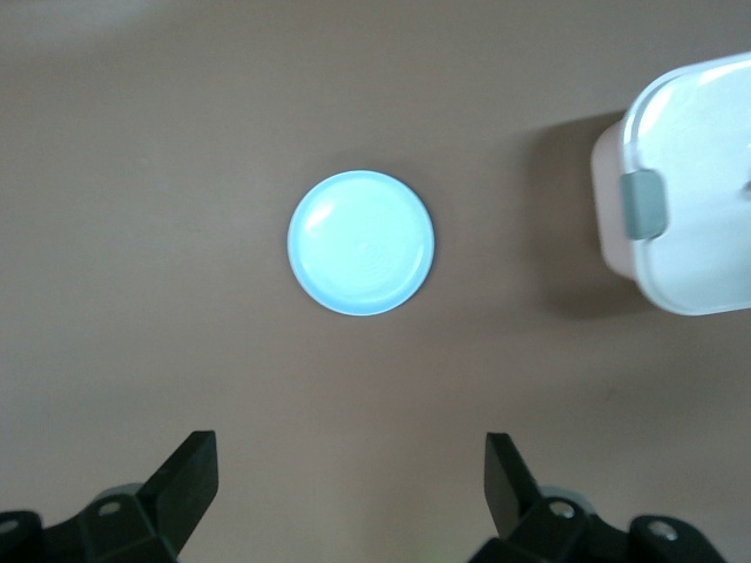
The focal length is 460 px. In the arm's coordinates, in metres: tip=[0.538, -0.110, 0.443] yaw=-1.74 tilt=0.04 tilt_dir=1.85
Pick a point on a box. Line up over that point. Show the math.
Box: at (692, 189)
Where the gripper would land: (384, 298)
Error right in the image ≈ 0.300 m
Error up in the image ≈ 0.119 m
Image right, in the arm's axes = (cos(yaw), sin(yaw)) = (cos(-1.74), sin(-1.74)) = (-0.168, -0.986)
Image up, in the arm's axes = (-sin(yaw), cos(yaw)) = (0.986, -0.168)
Move = error right × image right + error up × image up = 0.300 × (-0.168, -0.986) + 0.119 × (0.986, -0.168) = (0.067, -0.316) m
New position = tip + move = (0.538, -0.110) + (0.067, -0.316) = (0.605, -0.426) m
Distance to move = √(0.067² + (-0.316)²) = 0.323 m
Already lined up (within 0.02 m)? 0.323 ≥ 0.02, so no
